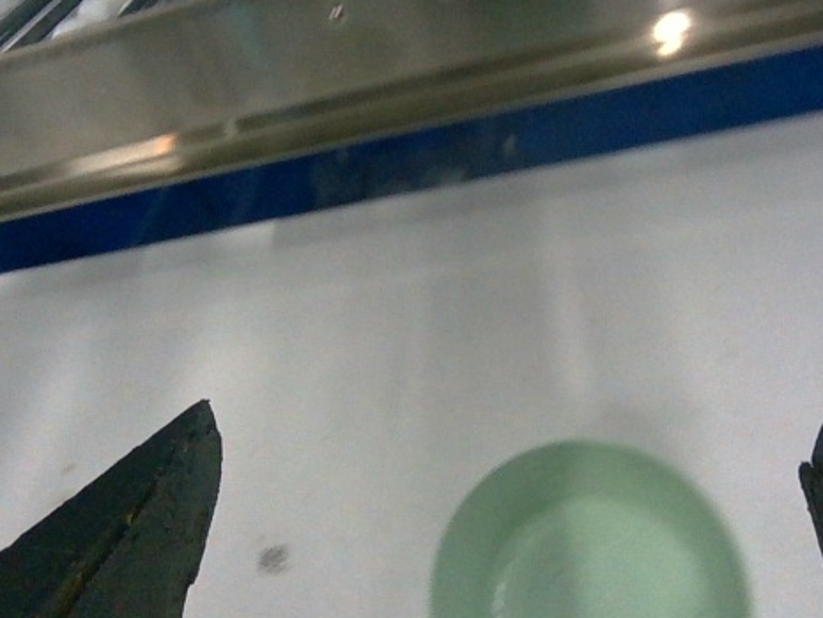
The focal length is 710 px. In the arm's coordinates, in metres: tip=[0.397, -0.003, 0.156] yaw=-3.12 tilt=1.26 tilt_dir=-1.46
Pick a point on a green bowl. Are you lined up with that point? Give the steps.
Green bowl: pixel (586, 565)
Spot straight below the gripper: below the picture
Error right in the picture: about -0.014 m
Error up in the picture: about 0.059 m
Picture right, in the arm's axes = (cos(yaw), sin(yaw)) = (cos(-3.12), sin(-3.12)) = (-1.000, -0.022)
Picture up, in the arm's axes = (-sin(yaw), cos(yaw)) = (0.022, -1.000)
Move = error right * picture right + error up * picture up = -0.014 * (-1.000, -0.022) + 0.059 * (0.022, -1.000) = (0.015, -0.059) m
New position = tip + move = (0.397, -0.003) + (0.015, -0.059) = (0.412, -0.062) m
Distance to move = sqrt(0.015^2 + (-0.059)^2) = 0.061 m
Lined up (within 0.02 m)? 0.061 >= 0.02, so no
